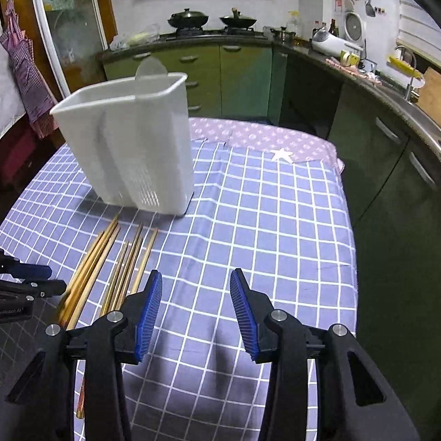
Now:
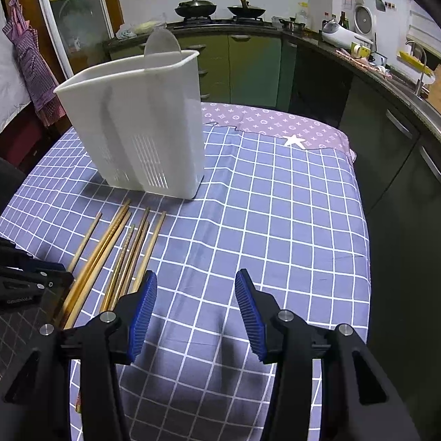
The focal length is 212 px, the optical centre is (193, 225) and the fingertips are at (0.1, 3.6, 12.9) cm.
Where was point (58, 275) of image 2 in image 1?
[48, 284]
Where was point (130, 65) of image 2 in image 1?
[122, 89]
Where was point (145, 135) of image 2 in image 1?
[137, 157]
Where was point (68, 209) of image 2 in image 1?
[65, 225]
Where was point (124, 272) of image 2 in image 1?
[119, 285]
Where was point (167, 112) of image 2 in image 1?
[157, 136]
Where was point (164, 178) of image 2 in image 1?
[155, 196]
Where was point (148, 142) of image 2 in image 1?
[139, 163]
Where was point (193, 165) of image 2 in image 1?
[183, 184]
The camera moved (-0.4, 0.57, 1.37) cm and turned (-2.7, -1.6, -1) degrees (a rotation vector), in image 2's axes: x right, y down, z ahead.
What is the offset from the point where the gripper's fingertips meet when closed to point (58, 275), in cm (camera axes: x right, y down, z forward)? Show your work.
In image 1: (48, 284)
Lens distortion: too large to triangulate
Estimated depth ≈ 18.5 cm
Right of the camera ≈ -14.1 cm
Down from the camera ≈ 5.3 cm
From the fingertips = (right, down, depth) - fingertips = (-14.1, 5.3, 18.5) - (0.1, 3.6, 12.9) = (-14.2, 1.7, 5.6) cm
Between the fingers? no
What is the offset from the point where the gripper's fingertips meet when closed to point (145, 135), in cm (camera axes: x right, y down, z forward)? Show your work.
In image 1: (137, 157)
Lens distortion: too large to triangulate
Estimated depth ≈ 17.6 cm
Right of the camera ≈ -4.3 cm
Down from the camera ≈ -8.1 cm
From the fingertips = (right, down, depth) - fingertips = (-4.3, -8.1, 17.6) - (0.1, 3.6, 12.9) = (-4.4, -11.7, 4.7) cm
Between the fingers? no
